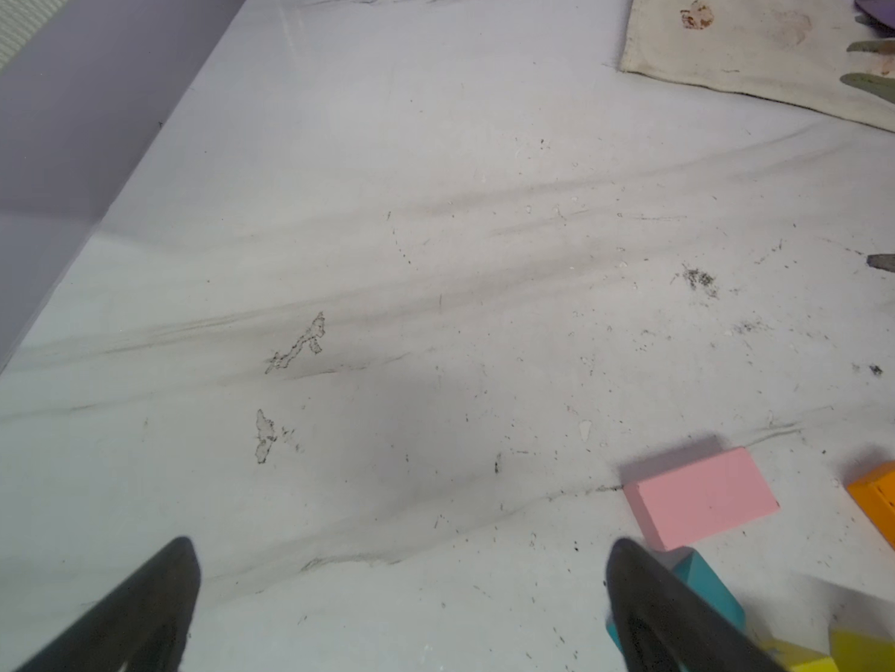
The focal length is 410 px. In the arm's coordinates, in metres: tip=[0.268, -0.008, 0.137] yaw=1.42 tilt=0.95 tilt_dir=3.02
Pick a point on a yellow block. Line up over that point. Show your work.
Yellow block: pixel (885, 670)
Going straight down, the gripper lands at: (413, 563)
Error right in the picture ≈ 0.184 m
Error up in the picture ≈ -0.036 m
Picture right, in the arm's axes = (cos(yaw), sin(yaw)) = (cos(1.42), sin(1.42)) = (0.150, 0.989)
Picture up, in the arm's axes = (-sin(yaw), cos(yaw)) = (-0.989, 0.150)
Move = error right × picture right + error up × picture up = 0.184 × (0.150, 0.989) + (-0.036) × (-0.989, 0.150) = (0.063, 0.177) m
New position = tip + move = (0.268, -0.008) + (0.063, 0.177) = (0.331, 0.169) m
Length of the move = √(0.063² + 0.177²) = 0.188 m
Lined up to begin with (within 0.02 m)? 0.188 ≥ 0.02, so no
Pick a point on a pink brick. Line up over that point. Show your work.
Pink brick: pixel (701, 499)
Going straight down, the gripper lands at: (413, 563)
Error right in the picture ≈ 0.138 m
Error up in the picture ≈ 0.024 m
Picture right, in the arm's axes = (cos(yaw), sin(yaw)) = (cos(1.42), sin(1.42)) = (0.150, 0.989)
Picture up, in the arm's axes = (-sin(yaw), cos(yaw)) = (-0.989, 0.150)
Move = error right × picture right + error up × picture up = 0.138 × (0.150, 0.989) + 0.024 × (-0.989, 0.150) = (-0.003, 0.140) m
New position = tip + move = (0.268, -0.008) + (-0.003, 0.140) = (0.265, 0.132) m
Length of the move = √((-0.003)² + 0.140²) = 0.140 m
Lined up to begin with (within 0.02 m)? 0.140 ≥ 0.02, so no
